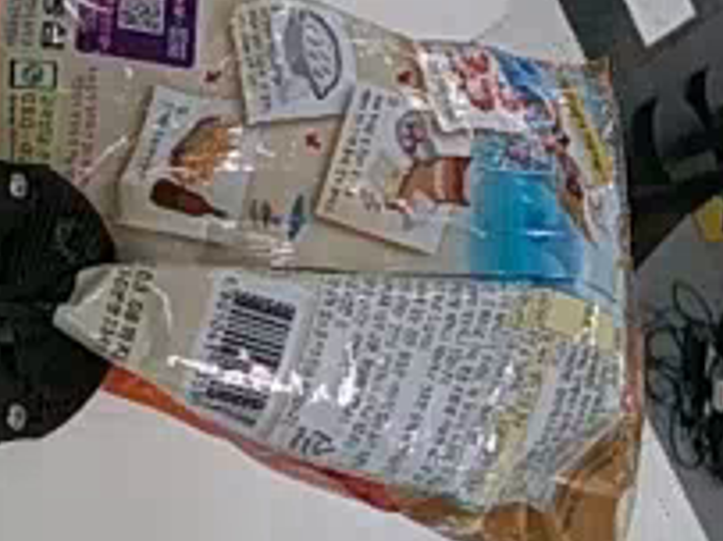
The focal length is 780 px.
Estimate depth: the spot at pixel (x=678, y=389). Use feet. Digits only. 6.3
So is the spot at pixel (x=660, y=500) further from the camera than 1 ft, would you say? Yes
depth of the spot at pixel (x=692, y=279)
Use feet. Digits only. 6.9
What's the spatial distance between the spot at pixel (x=653, y=407) and the spot at pixel (x=660, y=500) (feet)? Digits only. 4.6
How far into the scene is the spot at pixel (x=682, y=393), counting from the camera (feet)? Digits only. 6.3
Please tell me the depth of the spot at pixel (x=689, y=265) as seen from the camera. Use feet. Digits only. 7.0
